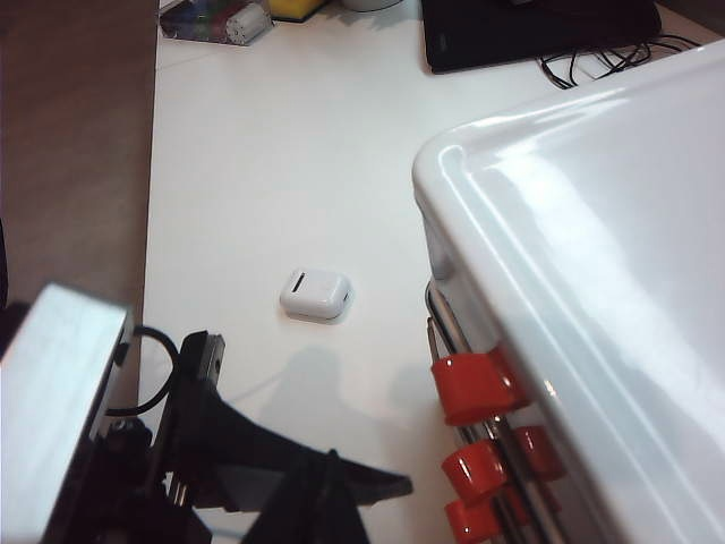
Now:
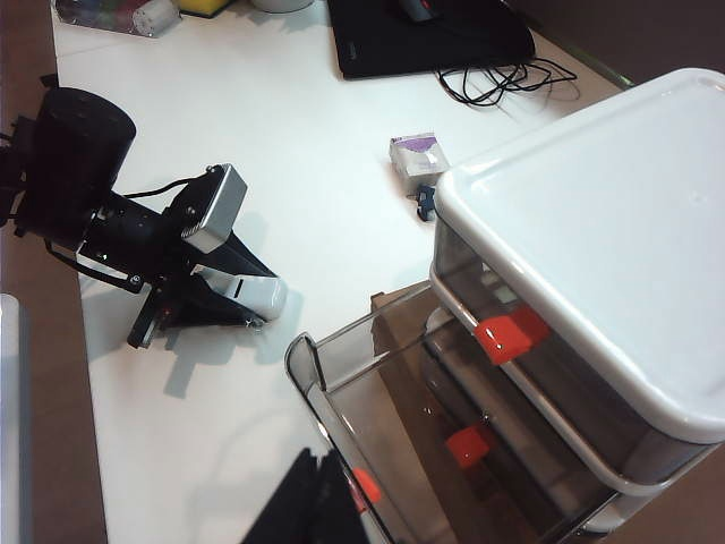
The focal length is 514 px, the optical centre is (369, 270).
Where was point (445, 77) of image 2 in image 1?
[549, 63]
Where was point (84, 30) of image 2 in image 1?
[183, 43]
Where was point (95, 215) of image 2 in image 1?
moved
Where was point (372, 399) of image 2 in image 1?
[434, 441]
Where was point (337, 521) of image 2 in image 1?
on the gripper
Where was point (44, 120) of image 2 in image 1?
moved
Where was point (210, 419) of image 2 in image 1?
hidden
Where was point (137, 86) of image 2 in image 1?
[225, 94]
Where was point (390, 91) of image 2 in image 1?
[483, 83]
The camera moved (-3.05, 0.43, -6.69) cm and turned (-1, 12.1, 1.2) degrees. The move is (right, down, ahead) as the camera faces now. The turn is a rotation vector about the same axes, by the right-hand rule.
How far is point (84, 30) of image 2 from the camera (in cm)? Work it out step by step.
Same point in image 1: (183, 43)
Lens distortion: small
With the camera's turn undone = (183, 43) rotated by (1, -12.1, -1.2) degrees = (40, 12)
Shift in x = 40 - 84 = -44 px
Pixels from centre = 40 - 369 = -329 px
Depth = (focal length * move right - pixels from centre * move ahead) / shift = (514 * (-3.05) - (-329) * (-6.69)) / (-44) = (-1567.7 - 2201.01) / (-44) = -3768.71 / (-44) = 85.7 cm
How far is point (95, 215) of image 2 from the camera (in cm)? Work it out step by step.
Same point in image 1: it moved, so can't triangulate
Depth by eye: about 38.3 cm
